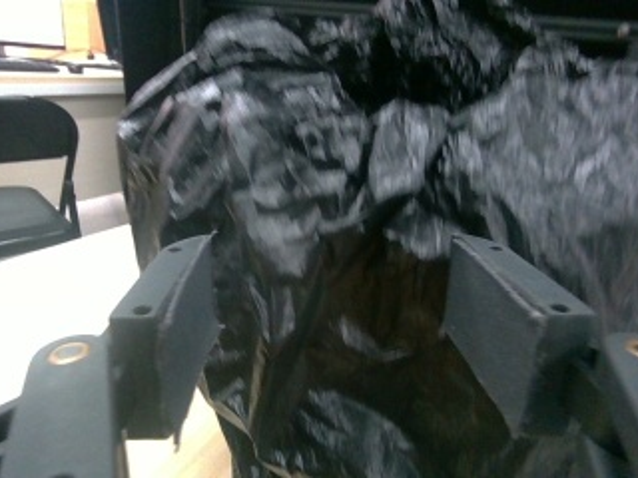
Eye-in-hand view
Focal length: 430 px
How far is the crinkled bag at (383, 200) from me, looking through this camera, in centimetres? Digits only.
12

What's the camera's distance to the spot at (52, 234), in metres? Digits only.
1.11

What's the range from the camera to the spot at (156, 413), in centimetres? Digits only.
7

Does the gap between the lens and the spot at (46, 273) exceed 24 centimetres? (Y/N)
Y.

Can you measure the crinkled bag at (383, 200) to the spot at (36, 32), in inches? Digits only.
84

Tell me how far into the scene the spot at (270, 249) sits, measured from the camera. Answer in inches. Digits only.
5

